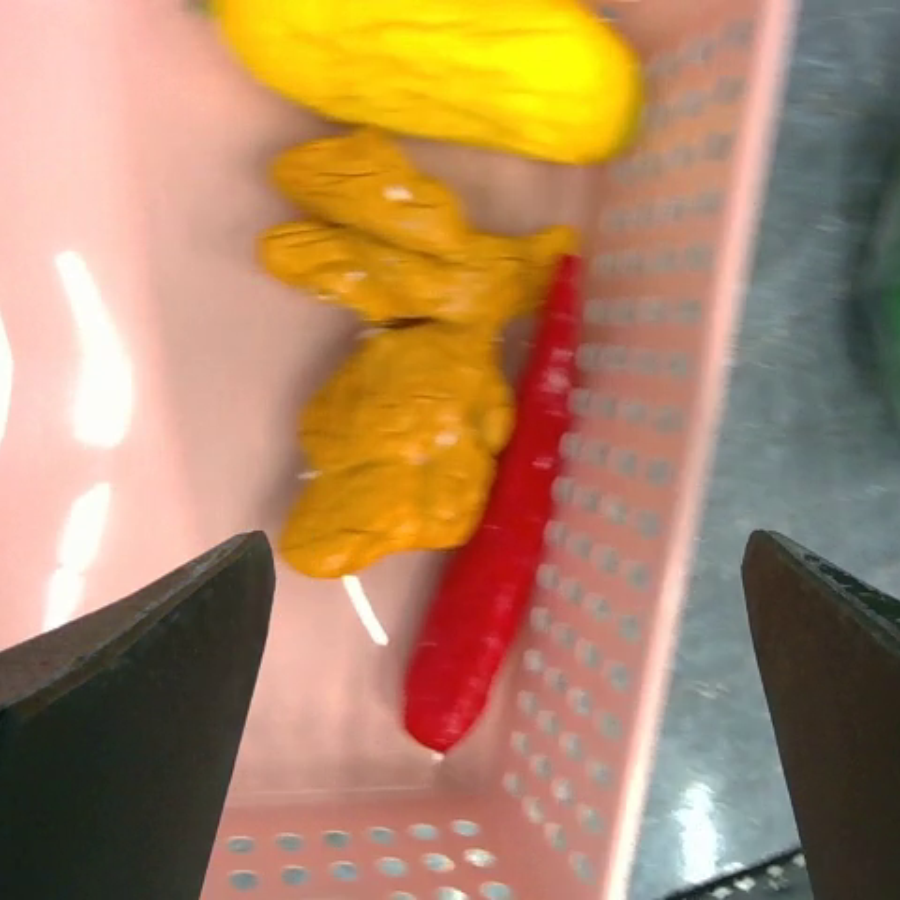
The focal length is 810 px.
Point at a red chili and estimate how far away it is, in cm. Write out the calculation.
Position in the image: (475, 617)
Endpoints: (427, 745), (579, 341)
Size in pixels = sqrt((579 - 427)**2 + (745 - 341)**2) = 432 px
Real size ~ 13.9 cm
Depth = focal length * real size / size in pixels = 810 * 13.9 / 432 = 26.1 cm
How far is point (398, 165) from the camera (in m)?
0.226
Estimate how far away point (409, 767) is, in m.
0.284
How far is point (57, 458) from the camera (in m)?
0.229
